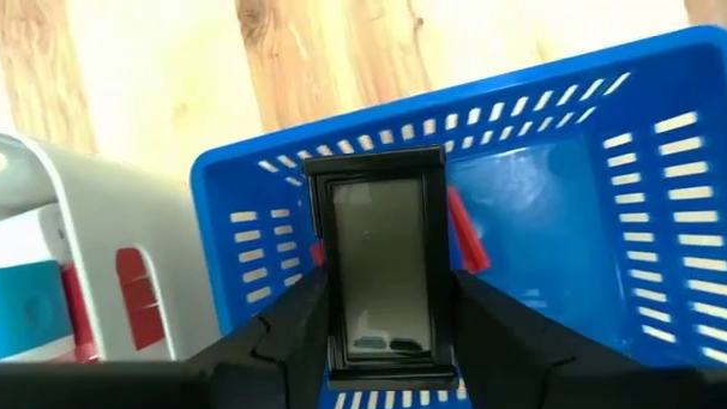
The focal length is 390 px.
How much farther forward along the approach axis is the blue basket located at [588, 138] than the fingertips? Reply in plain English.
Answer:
The approach-axis offset between the TCP and the blue basket is 2.2 in.
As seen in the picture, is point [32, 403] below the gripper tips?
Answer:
Yes.
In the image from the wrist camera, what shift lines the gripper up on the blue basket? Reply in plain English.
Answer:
In the plane at right angles to the fingers, the tool must move to align with the blue basket by 3.2 in right and 1.3 in up.
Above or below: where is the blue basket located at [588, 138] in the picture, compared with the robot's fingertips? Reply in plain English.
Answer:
The blue basket located at [588, 138] appears above the robot's fingertips in the picture.
